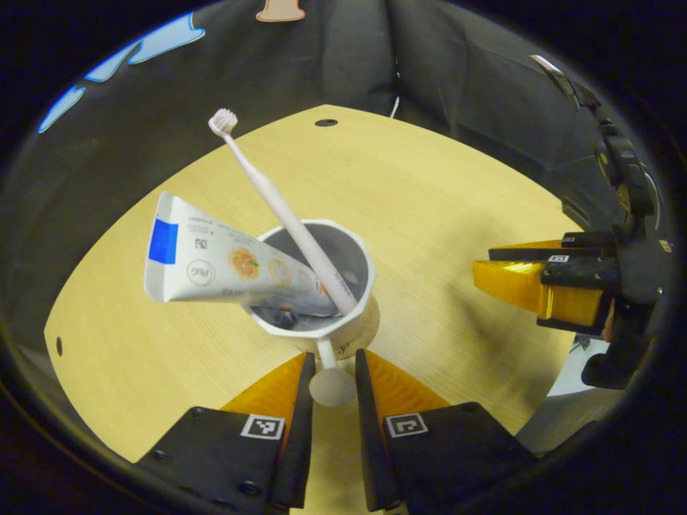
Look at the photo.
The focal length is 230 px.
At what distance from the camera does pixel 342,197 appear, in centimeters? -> Roughly 35.9 centimeters.
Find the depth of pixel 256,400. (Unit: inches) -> 2.9 inches from the camera.
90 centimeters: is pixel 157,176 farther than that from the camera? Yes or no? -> no
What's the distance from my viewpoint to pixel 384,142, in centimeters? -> Maybe 47.0 centimeters.
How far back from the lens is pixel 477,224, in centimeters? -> Roughly 32.2 centimeters.
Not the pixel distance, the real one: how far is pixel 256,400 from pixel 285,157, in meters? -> About 0.491 meters, straight-line.
